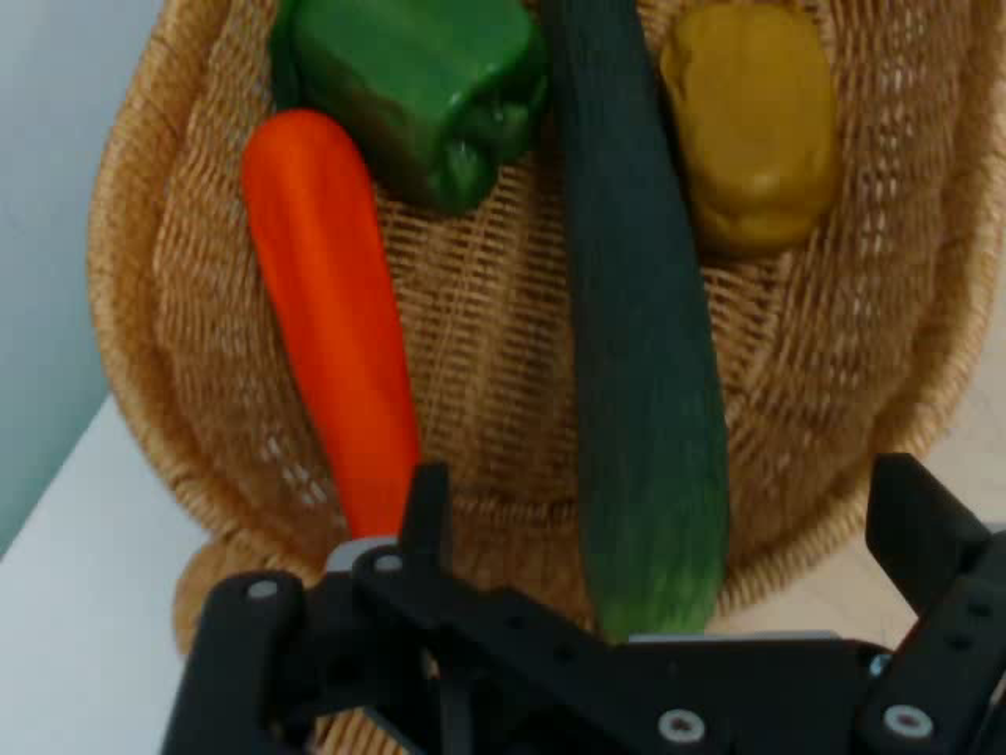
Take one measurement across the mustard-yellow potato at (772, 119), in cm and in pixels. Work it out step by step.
Actual span ≈ 5.0 cm
Opposite edges: (679, 141), (837, 105)
Span in pixels = √((837 − 679)² + (141 − 105)²) = 162 px
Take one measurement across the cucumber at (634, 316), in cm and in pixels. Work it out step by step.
Actual span ≈ 3.8 cm
Opposite edges: (572, 321), (707, 312)
Span in pixels = √((707 − 572)² + (321 − 312)²) = 135 px
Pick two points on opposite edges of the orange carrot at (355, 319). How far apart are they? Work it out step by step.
Actual span ≈ 3.6 cm
Opposite edges: (282, 336), (396, 311)
Span in pixels = √((396 − 282)² + (336 − 311)²) = 117 px
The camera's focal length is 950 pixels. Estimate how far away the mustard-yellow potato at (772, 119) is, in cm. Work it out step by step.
Distance from the camera = focal length × actual span ÷ span in pixels = 950 × 5.0 ÷ 162 = 29.3 cm
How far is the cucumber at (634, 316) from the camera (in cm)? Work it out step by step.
Distance from the camera = focal length × actual span ÷ span in pixels = 950 × 3.8 ÷ 135 = 26.7 cm
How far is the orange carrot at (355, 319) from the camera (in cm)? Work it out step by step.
Distance from the camera = focal length × actual span ÷ span in pixels = 950 × 3.6 ÷ 117 = 29.2 cm
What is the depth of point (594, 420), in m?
0.259
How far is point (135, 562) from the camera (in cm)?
36.3
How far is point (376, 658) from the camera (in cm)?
13.4
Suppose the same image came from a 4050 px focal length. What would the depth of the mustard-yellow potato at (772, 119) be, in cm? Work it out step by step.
Distance from the camera = focal length × actual span ÷ span in pixels = 4050 × 5.0 ÷ 162 = 125.0 cm
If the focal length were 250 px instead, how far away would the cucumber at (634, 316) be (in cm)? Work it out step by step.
Distance from the camera = focal length × actual span ÷ span in pixels = 250 × 3.8 ÷ 135 = 7.0 cm
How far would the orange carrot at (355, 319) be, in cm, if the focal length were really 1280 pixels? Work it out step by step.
Distance from the camera = focal length × actual span ÷ span in pixels = 1280 × 3.6 ÷ 117 = 39.4 cm
